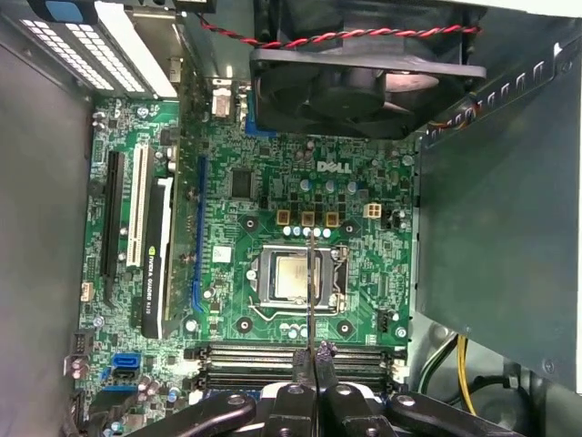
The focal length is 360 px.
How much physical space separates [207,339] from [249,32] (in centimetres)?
20.5

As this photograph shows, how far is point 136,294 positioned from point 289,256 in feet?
0.38

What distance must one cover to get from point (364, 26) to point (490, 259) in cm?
13.7

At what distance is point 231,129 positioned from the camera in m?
0.27

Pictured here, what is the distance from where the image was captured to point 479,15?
0.13 metres

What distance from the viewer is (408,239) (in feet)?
0.91

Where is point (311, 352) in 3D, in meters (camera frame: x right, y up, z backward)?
(0.009, -0.054, -0.149)

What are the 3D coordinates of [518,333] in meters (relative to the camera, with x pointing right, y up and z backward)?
(0.108, -0.052, -0.168)

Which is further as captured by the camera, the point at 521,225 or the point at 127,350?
the point at 127,350

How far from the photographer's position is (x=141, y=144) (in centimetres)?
26.6

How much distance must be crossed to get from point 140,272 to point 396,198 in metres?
0.20

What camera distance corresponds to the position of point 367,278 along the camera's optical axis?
27.4 cm

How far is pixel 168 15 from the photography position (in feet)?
0.53

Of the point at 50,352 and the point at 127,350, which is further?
the point at 127,350

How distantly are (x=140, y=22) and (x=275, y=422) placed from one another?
0.581ft

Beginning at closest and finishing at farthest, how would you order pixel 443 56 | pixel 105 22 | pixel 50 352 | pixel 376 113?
pixel 443 56, pixel 105 22, pixel 376 113, pixel 50 352

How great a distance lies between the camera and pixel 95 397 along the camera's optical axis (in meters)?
0.25

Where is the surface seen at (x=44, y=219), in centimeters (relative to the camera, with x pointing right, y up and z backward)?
(-15.0, 0.2, -21.7)

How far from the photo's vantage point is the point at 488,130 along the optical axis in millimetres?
200

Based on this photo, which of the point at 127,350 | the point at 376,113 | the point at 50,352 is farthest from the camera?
the point at 127,350

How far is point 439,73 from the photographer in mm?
135

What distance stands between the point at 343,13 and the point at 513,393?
1.022ft
